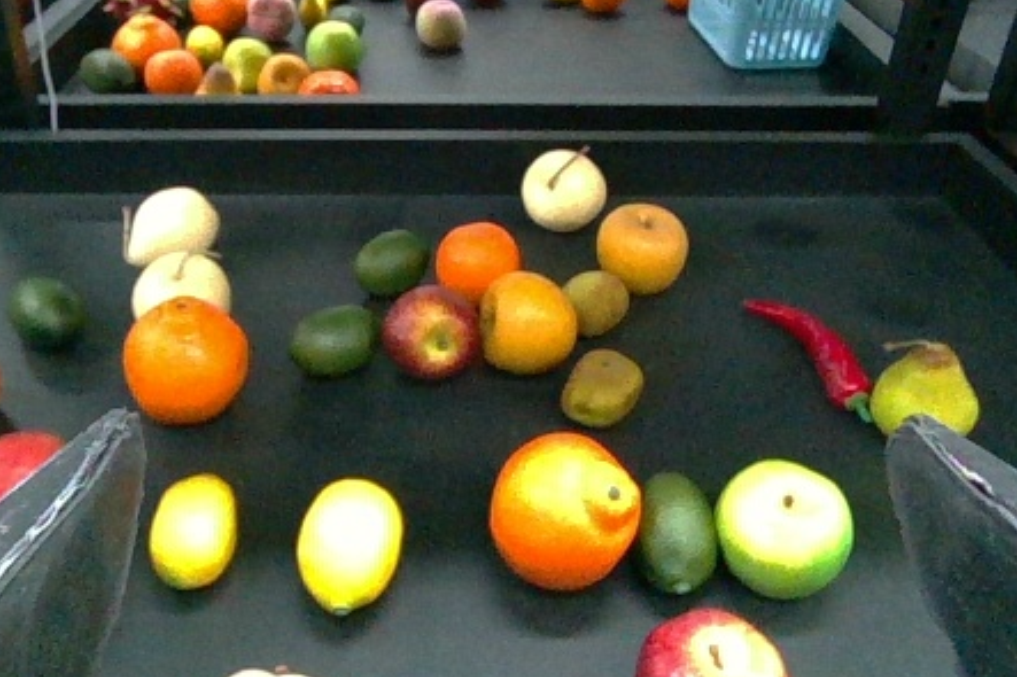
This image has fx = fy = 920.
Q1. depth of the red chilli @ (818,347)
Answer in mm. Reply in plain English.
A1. The red chilli @ (818,347) lies at roughly 774 millimetres from the camera.

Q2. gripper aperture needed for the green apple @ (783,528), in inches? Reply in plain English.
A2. The real width of the green apple @ (783,528) is roughly 3.3 inches.

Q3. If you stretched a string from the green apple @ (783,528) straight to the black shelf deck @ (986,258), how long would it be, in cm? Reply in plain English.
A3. The real-world distance between the green apple @ (783,528) and the black shelf deck @ (986,258) is approximately 52.2 centimetres.

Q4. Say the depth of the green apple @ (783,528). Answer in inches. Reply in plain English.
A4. From where the picture was taken, the green apple @ (783,528) is about 22.3 inches away.

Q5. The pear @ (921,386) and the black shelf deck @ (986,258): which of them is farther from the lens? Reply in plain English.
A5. Between the black shelf deck @ (986,258) and the pear @ (921,386), the one that lies farther from the camera is the black shelf deck.

